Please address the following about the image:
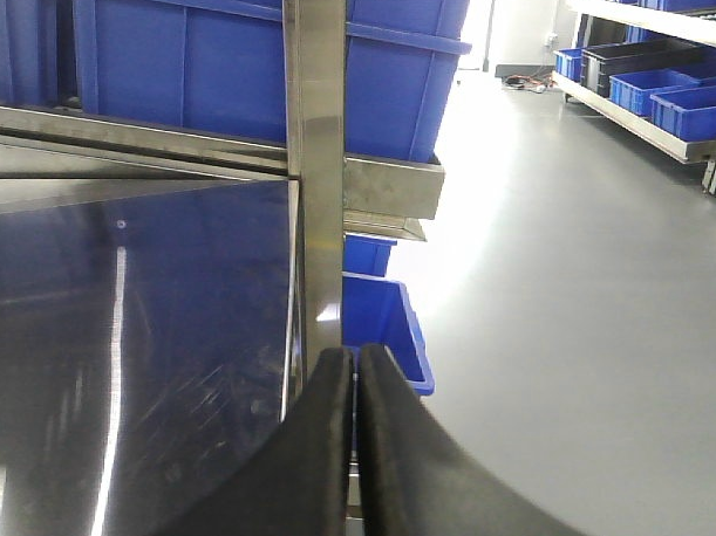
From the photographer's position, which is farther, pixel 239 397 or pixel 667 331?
pixel 667 331

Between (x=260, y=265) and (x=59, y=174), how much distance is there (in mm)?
330

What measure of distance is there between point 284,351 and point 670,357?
165.2 cm

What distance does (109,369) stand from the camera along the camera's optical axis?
1.158 feet

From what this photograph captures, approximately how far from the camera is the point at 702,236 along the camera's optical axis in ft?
7.989

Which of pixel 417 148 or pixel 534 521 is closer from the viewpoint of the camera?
pixel 534 521

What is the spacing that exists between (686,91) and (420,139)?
113.21 inches

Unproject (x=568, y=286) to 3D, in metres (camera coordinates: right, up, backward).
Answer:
(0.742, -0.063, -2.065)

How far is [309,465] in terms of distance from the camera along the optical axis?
0.076 meters

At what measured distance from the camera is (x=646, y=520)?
1.218 metres

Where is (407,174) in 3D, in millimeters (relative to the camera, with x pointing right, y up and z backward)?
(62, 117, -727)

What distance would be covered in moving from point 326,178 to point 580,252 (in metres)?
1.879

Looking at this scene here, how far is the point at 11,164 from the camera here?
0.653 m

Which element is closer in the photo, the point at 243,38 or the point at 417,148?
the point at 243,38

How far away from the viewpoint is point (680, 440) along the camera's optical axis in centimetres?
142.2

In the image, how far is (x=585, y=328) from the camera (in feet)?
6.033

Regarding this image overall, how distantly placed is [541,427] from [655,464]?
251 millimetres

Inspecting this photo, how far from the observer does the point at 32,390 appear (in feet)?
1.096

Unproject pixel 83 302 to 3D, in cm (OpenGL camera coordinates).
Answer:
(-19.6, -2.5, -41.8)

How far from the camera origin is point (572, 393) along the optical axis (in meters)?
1.566

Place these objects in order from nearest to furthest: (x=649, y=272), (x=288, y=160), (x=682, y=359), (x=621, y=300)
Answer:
(x=288, y=160), (x=682, y=359), (x=621, y=300), (x=649, y=272)

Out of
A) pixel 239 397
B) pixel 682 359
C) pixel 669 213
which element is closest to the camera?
pixel 239 397

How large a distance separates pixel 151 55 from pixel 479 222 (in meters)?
2.016
